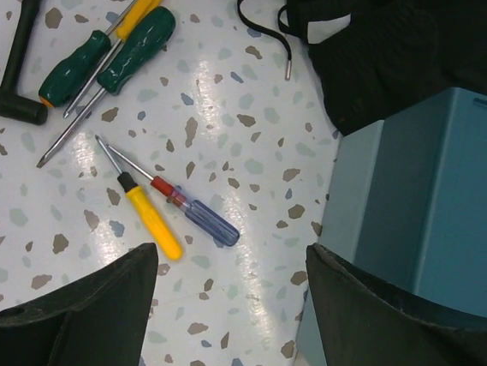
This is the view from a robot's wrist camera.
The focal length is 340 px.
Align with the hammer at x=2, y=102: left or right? left
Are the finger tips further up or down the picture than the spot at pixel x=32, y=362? up
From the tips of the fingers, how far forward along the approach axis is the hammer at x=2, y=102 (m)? 0.19
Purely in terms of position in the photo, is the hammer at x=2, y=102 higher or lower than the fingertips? higher
